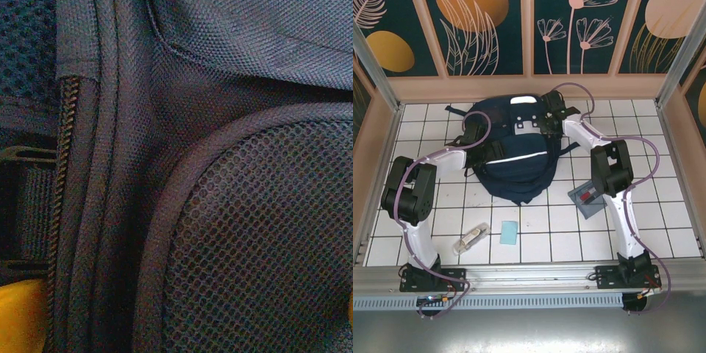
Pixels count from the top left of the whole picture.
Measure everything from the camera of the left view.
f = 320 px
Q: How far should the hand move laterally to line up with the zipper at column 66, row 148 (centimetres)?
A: Estimate: 4 centimetres to the left.
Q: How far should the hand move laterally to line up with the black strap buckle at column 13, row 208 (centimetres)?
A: Estimate: 6 centimetres to the left.
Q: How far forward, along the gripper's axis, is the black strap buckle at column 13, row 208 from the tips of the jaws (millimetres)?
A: Roughly 13 millimetres.
